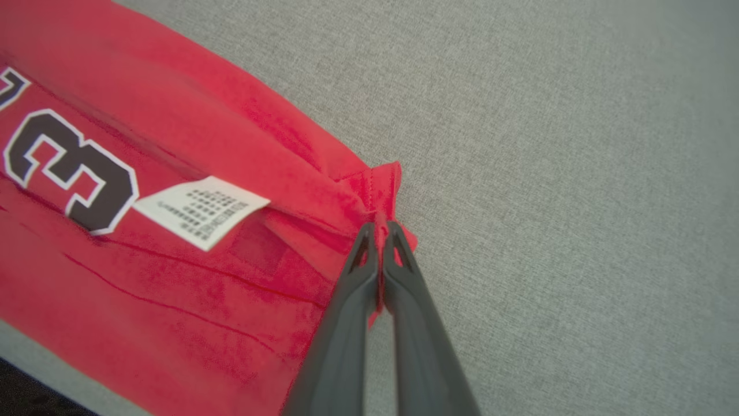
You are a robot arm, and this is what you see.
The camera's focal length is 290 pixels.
[request] Do you think the point at (x=86, y=221) or the point at (x=451, y=15) is closer to the camera?
[reply] The point at (x=86, y=221).
[request] Estimate the camera's range to the point at (x=362, y=74). (Unit: cm)
[reply] 17.2 centimeters.
[request] What's the depth of the point at (x=163, y=347) in this frame, in cm?
[reply] 13.7 centimeters.
[request] Along the viewing direction, how far away is the point at (x=117, y=387), in cm?
[reply] 13.6 centimeters.
[request] Can you estimate how far the point at (x=451, y=15) is from the point at (x=345, y=184), in cm?
[reply] 14.2 centimeters.
